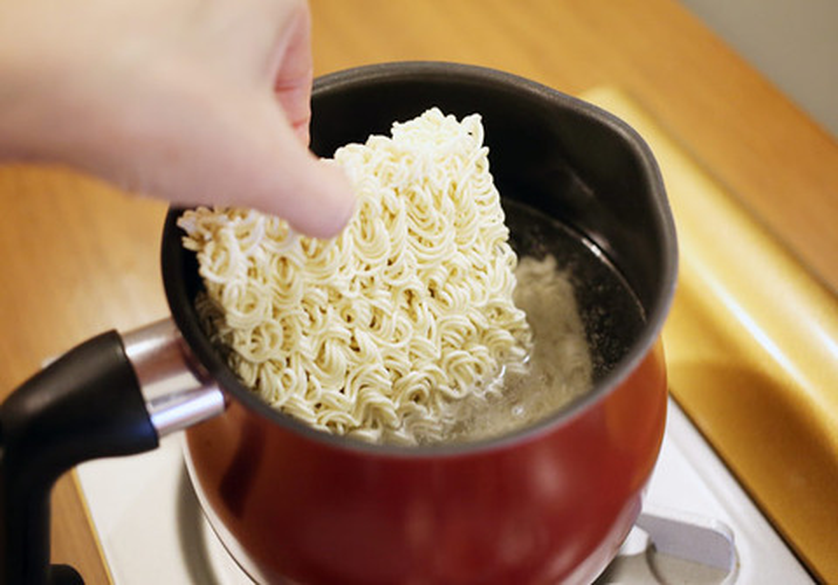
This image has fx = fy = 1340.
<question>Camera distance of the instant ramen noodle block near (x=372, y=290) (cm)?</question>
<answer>43.3 centimetres</answer>
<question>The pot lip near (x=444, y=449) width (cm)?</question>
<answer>14.2 centimetres</answer>
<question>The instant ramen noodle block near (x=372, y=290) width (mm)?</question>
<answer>100 millimetres</answer>
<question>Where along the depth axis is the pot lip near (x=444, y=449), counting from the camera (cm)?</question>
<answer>36.2 centimetres</answer>
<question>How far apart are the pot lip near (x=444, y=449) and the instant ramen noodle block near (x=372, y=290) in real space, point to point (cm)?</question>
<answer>8.6 centimetres</answer>
